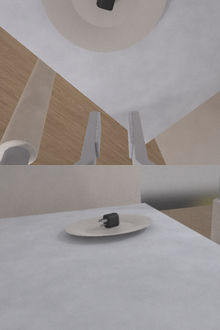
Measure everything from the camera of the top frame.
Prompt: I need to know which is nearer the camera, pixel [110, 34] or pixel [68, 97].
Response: Pixel [110, 34]

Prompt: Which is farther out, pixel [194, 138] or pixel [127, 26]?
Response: Pixel [194, 138]

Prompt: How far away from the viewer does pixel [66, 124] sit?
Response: About 62.6 inches

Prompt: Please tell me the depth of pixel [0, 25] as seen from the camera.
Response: About 13.6 inches

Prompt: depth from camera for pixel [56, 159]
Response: About 69.9 inches

